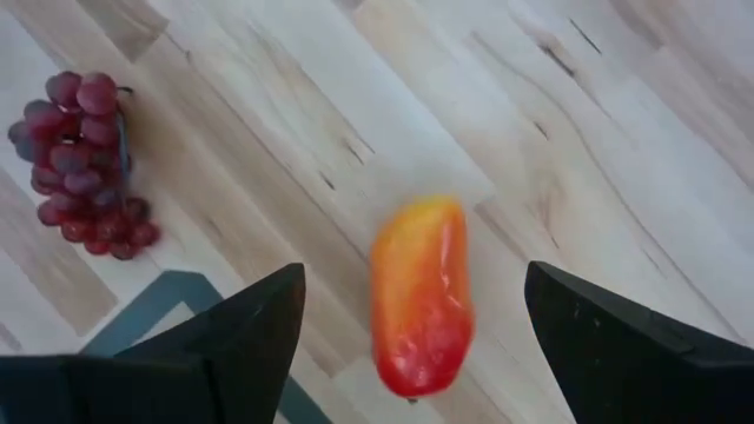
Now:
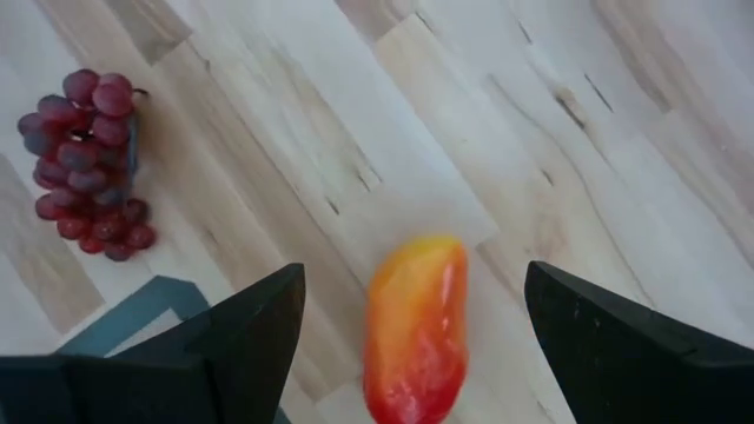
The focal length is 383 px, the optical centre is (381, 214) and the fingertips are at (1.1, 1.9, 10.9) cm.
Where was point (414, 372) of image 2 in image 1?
[419, 331]
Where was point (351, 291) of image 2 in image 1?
[352, 261]
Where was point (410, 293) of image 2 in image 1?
[410, 256]
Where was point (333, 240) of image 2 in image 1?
[332, 215]
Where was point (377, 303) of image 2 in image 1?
[378, 268]
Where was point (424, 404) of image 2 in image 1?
[432, 362]
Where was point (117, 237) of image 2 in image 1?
[120, 236]
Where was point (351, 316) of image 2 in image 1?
[355, 286]
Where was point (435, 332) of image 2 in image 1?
[436, 290]
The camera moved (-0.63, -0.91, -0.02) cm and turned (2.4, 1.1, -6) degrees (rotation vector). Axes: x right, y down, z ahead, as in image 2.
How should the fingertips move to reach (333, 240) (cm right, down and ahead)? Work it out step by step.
Same point in image 1: (332, 215)
Lens distortion: small, but the parallax is too slight for a reliable depth
Depth ≈ 26.4 cm
Right of the camera = (x − centre x) × depth ÷ focal length = (333 − 381) × 26.4 ÷ 383 = -3.3 cm
Down from the camera = (y − centre y) × depth ÷ focal length = (240 − 214) × 26.4 ÷ 383 = 1.8 cm
Offset = (right, down, depth) − fingertips = (-3.3, 1.8, 26.4) − (1.1, 1.9, 10.9) = (-4.4, -0.1, 15.5) cm
If I closed now, would that point be between the fingertips? no
